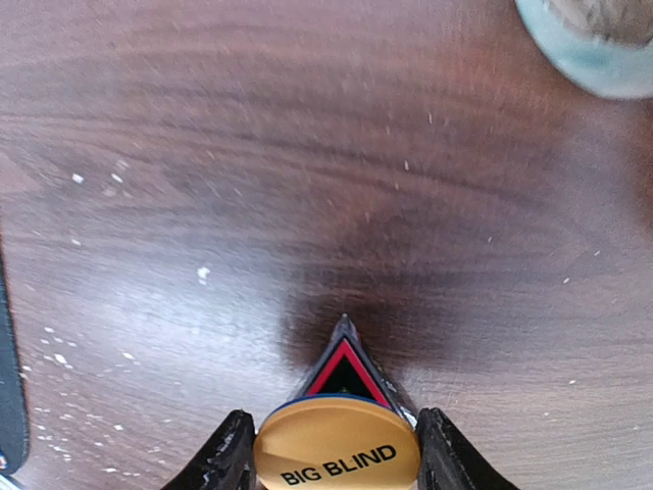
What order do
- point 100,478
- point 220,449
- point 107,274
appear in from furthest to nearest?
1. point 100,478
2. point 107,274
3. point 220,449

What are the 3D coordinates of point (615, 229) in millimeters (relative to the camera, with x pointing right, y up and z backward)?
(108, 5, -101)

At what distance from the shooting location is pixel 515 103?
0.096m

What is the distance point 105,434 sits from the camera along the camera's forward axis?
0.135 meters

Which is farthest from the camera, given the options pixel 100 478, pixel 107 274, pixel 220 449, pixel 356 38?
pixel 100 478

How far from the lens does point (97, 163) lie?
108mm

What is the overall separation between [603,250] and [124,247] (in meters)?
0.180

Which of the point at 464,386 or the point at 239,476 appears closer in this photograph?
the point at 239,476

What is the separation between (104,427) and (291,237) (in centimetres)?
14.4

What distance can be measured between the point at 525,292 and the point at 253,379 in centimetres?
10.4

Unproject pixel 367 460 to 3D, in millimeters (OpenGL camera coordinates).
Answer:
(10, -60, -82)

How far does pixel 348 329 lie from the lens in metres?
0.108

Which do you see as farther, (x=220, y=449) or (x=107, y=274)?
(x=107, y=274)

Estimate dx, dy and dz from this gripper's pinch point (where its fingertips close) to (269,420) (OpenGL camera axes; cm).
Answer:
(-1.8, 0.6, 0.6)

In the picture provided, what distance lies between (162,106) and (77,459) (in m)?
0.210

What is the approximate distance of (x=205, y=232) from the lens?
111 millimetres

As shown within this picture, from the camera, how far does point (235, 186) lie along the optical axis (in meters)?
0.107

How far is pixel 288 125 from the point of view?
0.103 meters

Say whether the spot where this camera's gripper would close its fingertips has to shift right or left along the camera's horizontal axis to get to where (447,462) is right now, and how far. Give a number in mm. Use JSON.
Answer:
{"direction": "right", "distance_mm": 26}

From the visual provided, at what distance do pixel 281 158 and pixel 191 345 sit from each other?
76mm

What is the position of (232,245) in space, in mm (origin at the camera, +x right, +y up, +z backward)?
(-33, -1, -111)

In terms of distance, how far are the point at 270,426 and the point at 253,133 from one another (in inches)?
3.41

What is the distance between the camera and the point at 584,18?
6.3cm

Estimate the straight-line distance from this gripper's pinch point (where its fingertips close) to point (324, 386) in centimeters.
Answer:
1.6

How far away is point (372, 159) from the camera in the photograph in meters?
0.103

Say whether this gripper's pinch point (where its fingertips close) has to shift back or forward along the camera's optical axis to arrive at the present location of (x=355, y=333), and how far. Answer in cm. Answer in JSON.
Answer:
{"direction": "forward", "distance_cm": 1.8}

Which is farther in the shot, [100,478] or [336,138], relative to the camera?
[100,478]
